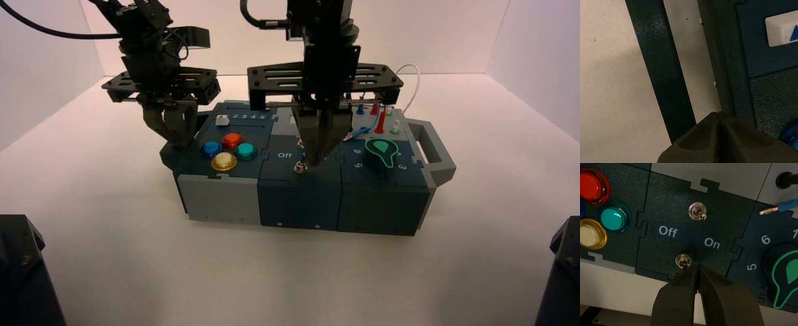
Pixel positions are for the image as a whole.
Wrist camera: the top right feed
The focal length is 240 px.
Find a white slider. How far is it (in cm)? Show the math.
Pixel: (789, 27)
Edge pixels: (785, 13), (792, 42)
Size in pixels = sqrt((792 - 785)**2 + (42 - 13)**2) = 30 px
True size ~ 1.4 cm
Depth = focal length * true size / size in pixels = 240 * 1.4 / 30 = 11.2 cm
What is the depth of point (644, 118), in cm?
22.3
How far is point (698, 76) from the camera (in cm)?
21.8
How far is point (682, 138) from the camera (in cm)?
9.8
